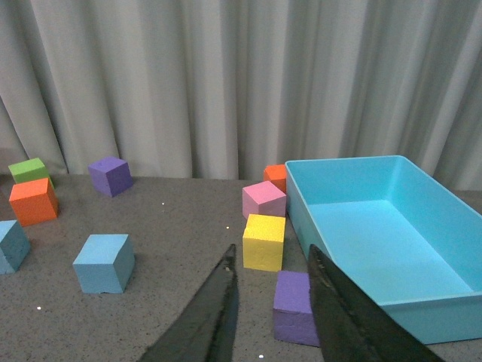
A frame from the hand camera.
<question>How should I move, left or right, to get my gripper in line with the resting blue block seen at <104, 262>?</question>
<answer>Left</answer>
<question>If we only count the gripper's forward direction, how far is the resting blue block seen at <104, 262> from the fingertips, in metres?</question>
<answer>0.214 m</answer>
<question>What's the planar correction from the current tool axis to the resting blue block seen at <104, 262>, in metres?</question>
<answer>Left 0.190 m, then down 0.216 m</answer>
